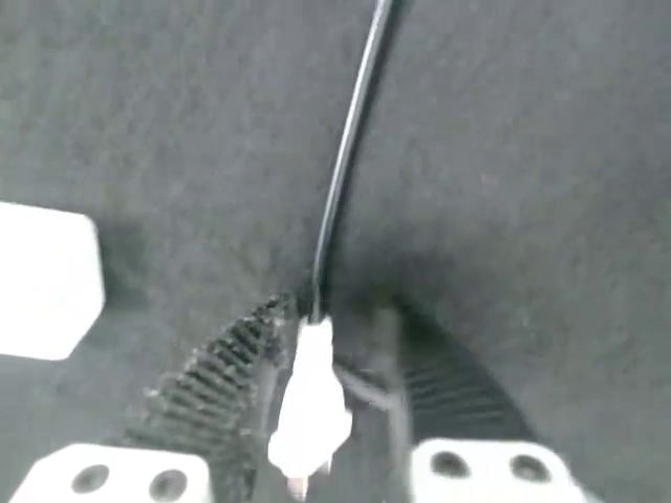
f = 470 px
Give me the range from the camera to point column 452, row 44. 4 in.
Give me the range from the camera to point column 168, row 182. 5 in.
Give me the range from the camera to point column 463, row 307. 5 in.
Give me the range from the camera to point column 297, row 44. 4 in.
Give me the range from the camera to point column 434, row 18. 4 in.
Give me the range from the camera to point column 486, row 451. 3 in.
